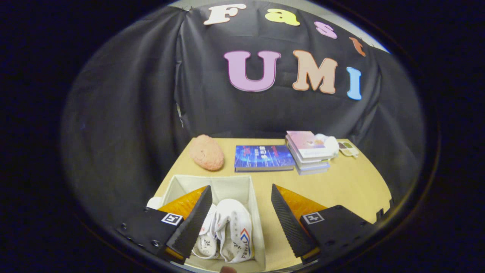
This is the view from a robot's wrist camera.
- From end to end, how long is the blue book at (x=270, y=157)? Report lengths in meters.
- 0.253 meters.
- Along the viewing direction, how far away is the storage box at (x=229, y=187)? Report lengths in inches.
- 11.2 inches.
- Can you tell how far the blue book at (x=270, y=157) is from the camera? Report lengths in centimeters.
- Estimated at 52.2 centimeters.
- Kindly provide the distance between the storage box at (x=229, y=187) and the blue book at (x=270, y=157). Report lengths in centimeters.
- It comes to 28.2 centimeters.
